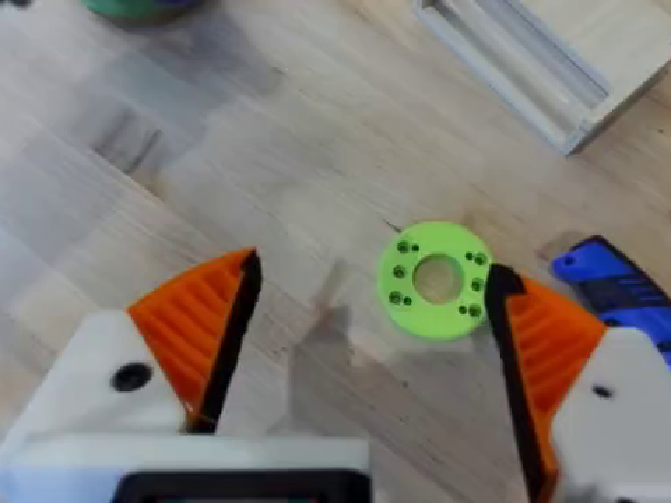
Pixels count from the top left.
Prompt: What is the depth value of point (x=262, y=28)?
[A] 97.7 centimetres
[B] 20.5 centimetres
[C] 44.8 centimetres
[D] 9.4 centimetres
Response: C

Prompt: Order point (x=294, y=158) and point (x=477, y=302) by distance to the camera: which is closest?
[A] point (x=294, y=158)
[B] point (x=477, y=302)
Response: B

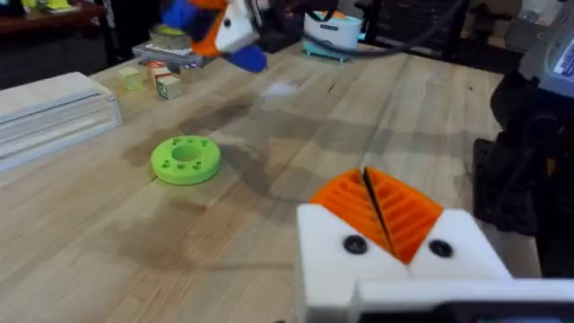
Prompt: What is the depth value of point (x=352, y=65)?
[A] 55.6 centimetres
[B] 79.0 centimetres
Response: B

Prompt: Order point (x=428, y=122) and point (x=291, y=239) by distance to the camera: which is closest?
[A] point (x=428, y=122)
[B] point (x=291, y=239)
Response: B

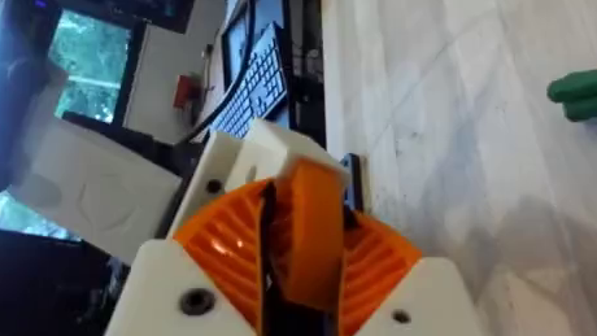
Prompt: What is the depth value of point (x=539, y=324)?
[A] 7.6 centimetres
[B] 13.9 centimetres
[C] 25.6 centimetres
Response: C

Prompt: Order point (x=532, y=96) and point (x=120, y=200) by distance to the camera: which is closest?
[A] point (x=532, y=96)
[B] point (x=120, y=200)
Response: B

